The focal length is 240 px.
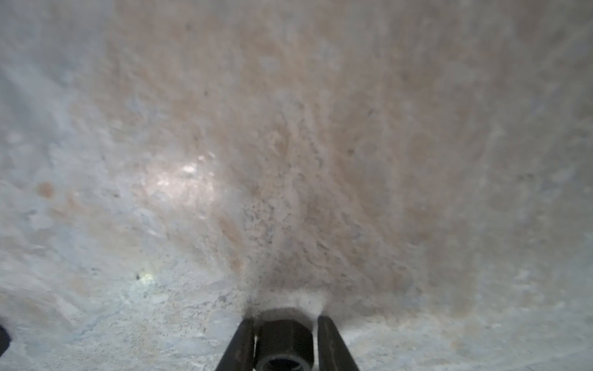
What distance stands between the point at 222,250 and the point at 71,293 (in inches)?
2.46

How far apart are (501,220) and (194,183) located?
83 millimetres

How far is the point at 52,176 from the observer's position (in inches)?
2.39

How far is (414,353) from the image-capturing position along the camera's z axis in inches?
4.06

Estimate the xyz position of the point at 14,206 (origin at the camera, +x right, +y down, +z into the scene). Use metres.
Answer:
(-0.080, 0.005, 0.065)

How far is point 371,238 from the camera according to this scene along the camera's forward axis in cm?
7.2

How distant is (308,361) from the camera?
0.088 metres

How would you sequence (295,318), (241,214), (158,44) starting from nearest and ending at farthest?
1. (158,44)
2. (241,214)
3. (295,318)

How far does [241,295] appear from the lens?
85mm

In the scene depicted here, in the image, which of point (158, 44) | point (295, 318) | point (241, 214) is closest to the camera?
point (158, 44)

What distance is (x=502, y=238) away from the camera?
72 mm

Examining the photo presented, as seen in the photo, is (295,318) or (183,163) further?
(295,318)

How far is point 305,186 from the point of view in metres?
0.063

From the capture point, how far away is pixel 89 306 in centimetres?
8.8

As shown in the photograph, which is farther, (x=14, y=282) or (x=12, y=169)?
(x=14, y=282)

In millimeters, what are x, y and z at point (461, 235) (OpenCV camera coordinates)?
(47, 14, 72)

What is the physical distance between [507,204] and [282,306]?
7.3 cm

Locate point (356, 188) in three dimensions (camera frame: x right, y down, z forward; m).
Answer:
(0.015, 0.001, 0.064)

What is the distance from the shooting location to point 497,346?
0.100 metres

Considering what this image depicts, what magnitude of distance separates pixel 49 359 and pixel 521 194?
0.643 ft

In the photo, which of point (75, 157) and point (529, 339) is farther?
point (529, 339)

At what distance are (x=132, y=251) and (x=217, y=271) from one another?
27 mm

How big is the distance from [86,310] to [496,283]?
147mm
